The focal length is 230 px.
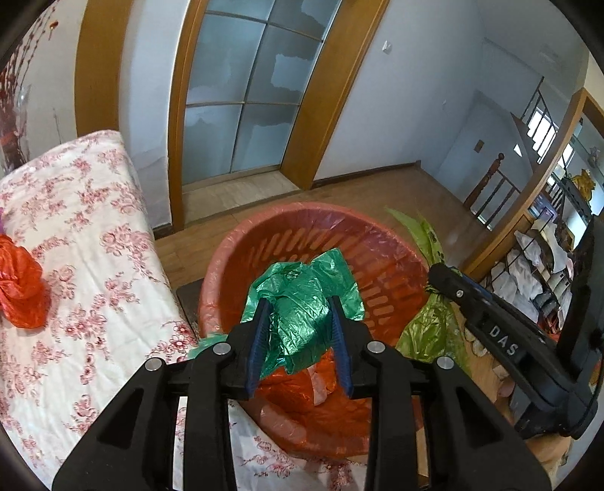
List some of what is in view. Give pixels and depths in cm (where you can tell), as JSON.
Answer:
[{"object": "orange bag", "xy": [19, 283]}, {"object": "orange basket", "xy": [389, 242], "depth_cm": 30.2}, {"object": "dark green plastic bag", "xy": [302, 302], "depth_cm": 11.5}, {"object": "floral cloth", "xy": [94, 264]}]

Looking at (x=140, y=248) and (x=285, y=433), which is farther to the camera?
(x=140, y=248)

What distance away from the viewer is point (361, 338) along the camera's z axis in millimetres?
84

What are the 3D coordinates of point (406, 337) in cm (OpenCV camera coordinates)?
(7.7, 6.7, 14.8)

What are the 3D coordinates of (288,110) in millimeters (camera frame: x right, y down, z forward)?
(-86, -915, 1387)

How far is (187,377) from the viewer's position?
6.5 centimetres

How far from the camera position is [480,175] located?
3404 millimetres

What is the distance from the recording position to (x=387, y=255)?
0.31 metres

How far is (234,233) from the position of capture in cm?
21.7

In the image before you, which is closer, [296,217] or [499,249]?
[296,217]

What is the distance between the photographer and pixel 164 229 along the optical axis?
3.345 ft

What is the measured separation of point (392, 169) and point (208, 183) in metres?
2.31

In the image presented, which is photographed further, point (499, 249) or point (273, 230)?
point (499, 249)

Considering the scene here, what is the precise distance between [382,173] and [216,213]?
2027mm

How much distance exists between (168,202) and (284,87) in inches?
38.67

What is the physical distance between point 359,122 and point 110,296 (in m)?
1.80

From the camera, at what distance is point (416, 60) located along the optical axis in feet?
4.27

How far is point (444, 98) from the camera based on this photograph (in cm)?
216.8
